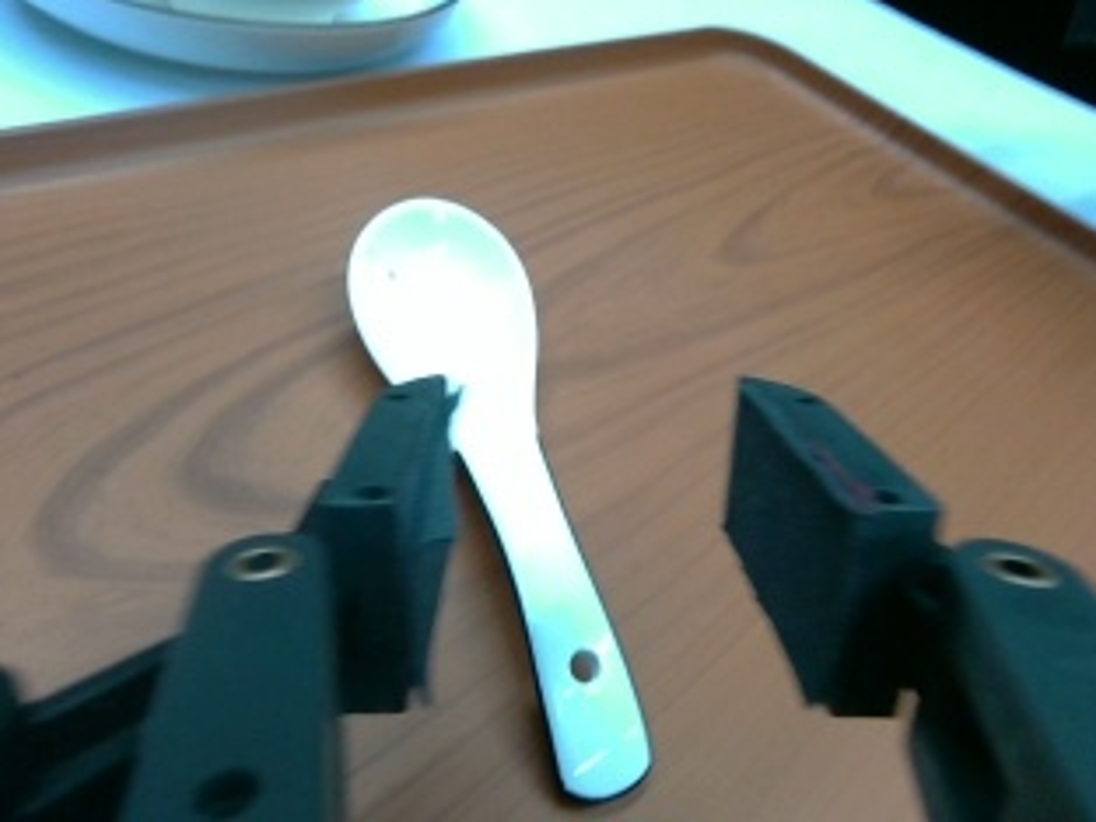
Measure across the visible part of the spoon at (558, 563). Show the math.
True size ≈ 13.3 cm
Endpoints: (398, 204), (648, 763)
Size in the image = √((648 − 398)² + (763 − 204)²) = 612 px
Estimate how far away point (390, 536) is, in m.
0.075
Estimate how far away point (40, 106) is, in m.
0.228
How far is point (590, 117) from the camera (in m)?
0.289
